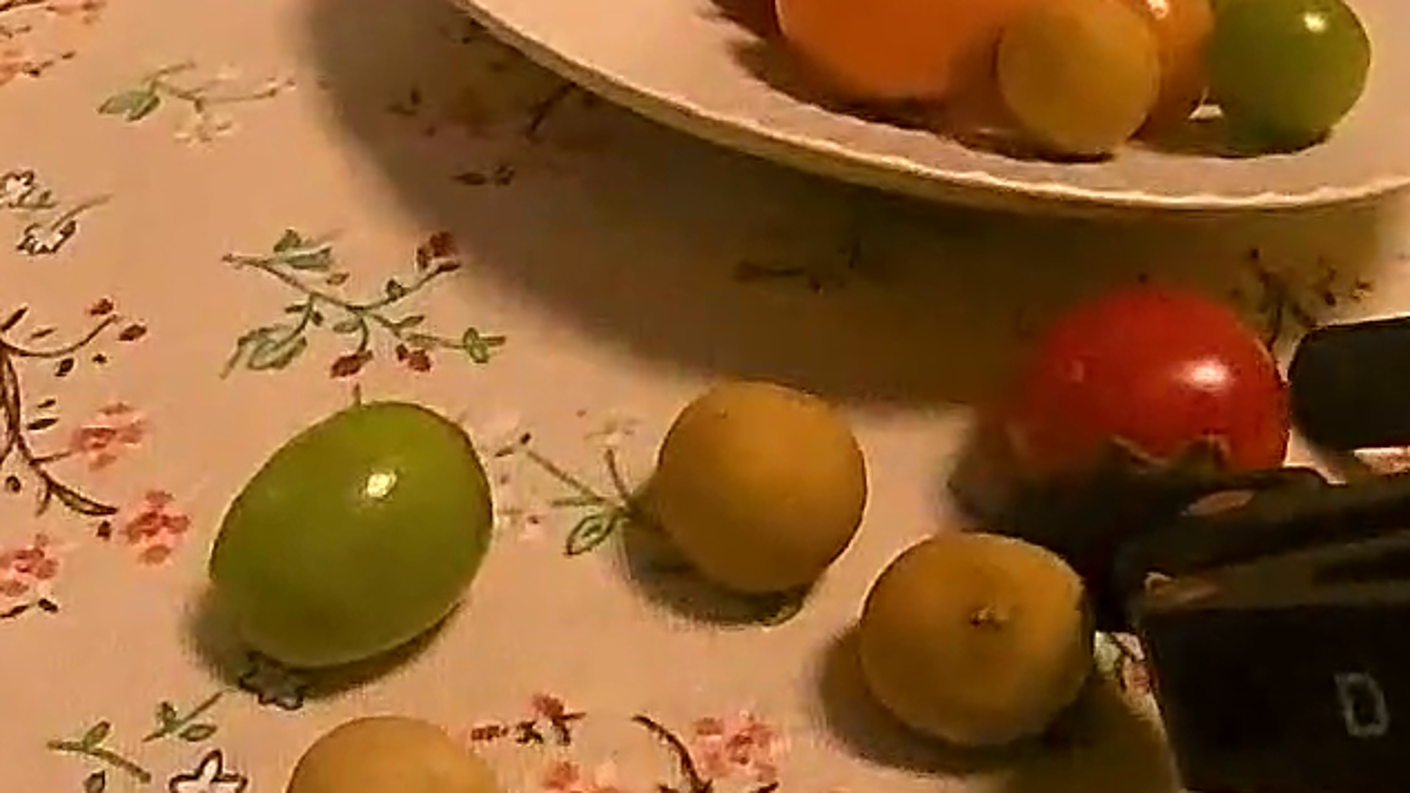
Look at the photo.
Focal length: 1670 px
Query: From the point of view of a person staring straight into this camera, is the red tomato at pixel (x=1150, y=375) toward their right or left?
Result: Left
Query: A curtain drawn across the picture starting from the left side would cover which first, the red tomato at pixel (x=1150, y=375) or the green tomato at pixel (x=359, y=526)?
Result: The green tomato
Query: Scanning upward from the bottom edge of the image, which of the red tomato at pixel (x=1150, y=375) or the green tomato at pixel (x=359, y=526) do you hit first?
Result: The green tomato
Query: If you cut the picture in two and binned the half with the green tomato at pixel (x=359, y=526), which half, left or right, did you bin?
Result: Left
